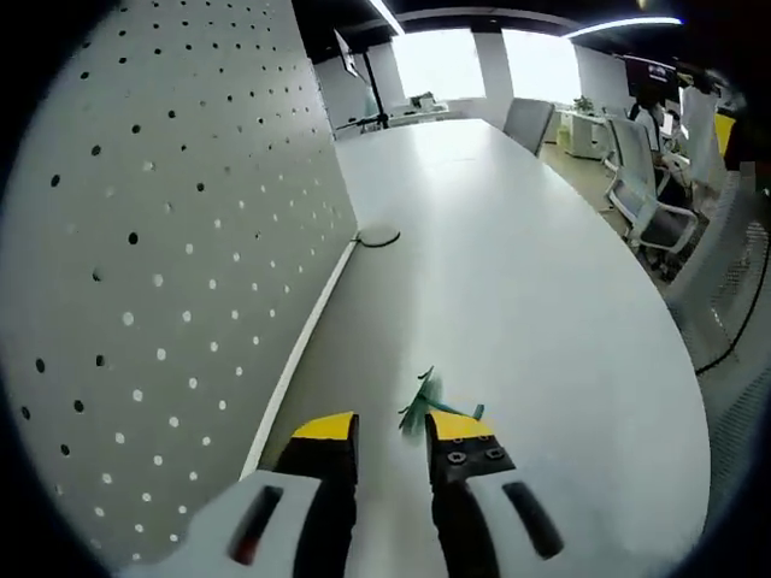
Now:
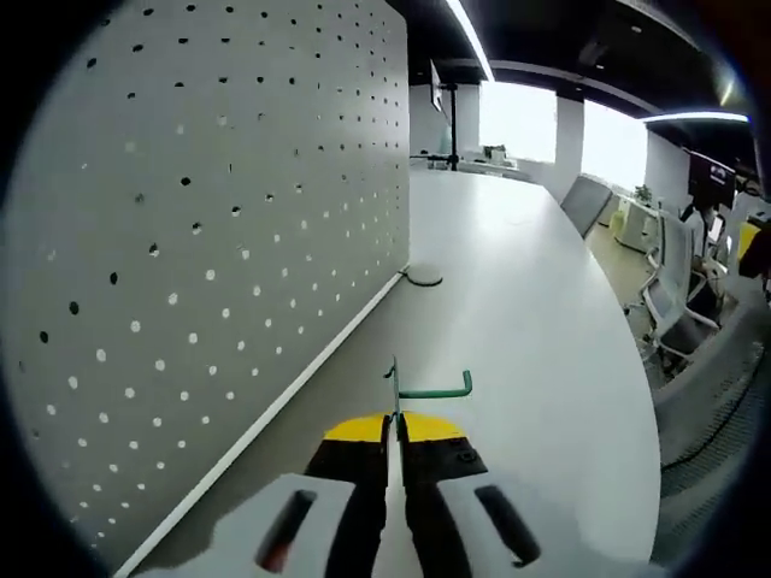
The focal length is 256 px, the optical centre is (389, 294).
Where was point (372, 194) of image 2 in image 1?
[294, 168]
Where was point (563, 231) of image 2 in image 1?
[513, 156]
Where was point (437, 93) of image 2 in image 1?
[349, 59]
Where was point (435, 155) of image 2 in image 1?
[364, 119]
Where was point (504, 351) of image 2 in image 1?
[487, 291]
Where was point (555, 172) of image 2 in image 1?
[489, 104]
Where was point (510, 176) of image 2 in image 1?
[443, 118]
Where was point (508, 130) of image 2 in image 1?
[431, 76]
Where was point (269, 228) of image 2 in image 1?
[182, 243]
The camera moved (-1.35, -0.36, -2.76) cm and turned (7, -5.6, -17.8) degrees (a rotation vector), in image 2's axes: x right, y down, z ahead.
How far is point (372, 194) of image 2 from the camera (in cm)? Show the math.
Match in image 1: (294, 168)
Lens distortion: too large to triangulate
Depth by eye: about 24.1 cm
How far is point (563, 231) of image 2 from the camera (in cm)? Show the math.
Match in image 1: (513, 156)
Lens distortion: too large to triangulate
Depth by eye: about 56.1 cm
